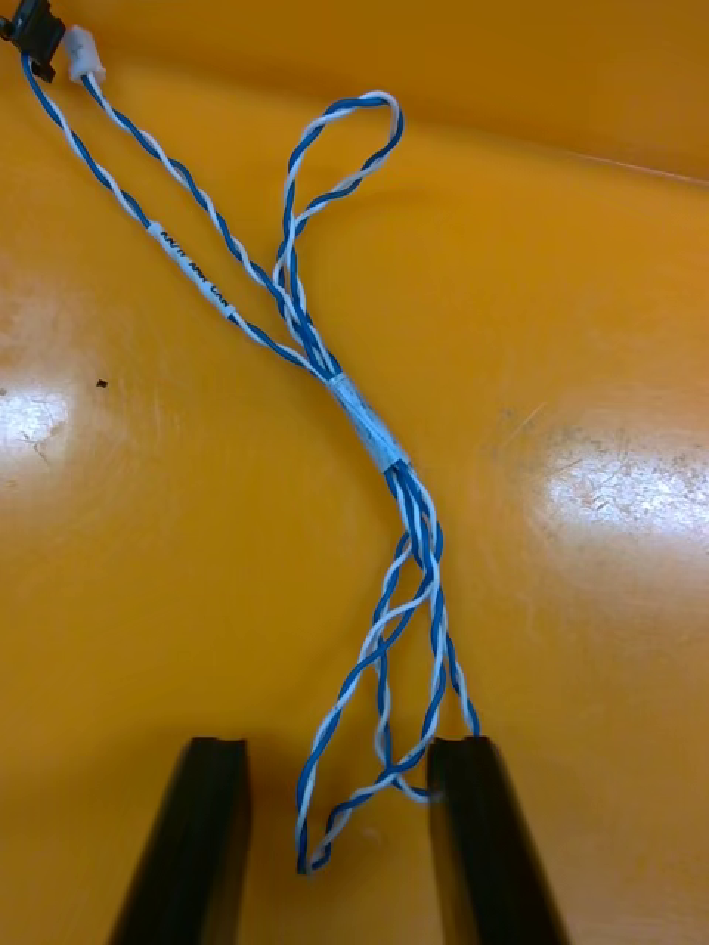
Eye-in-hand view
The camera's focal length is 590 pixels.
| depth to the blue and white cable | 11.5 centimetres. |
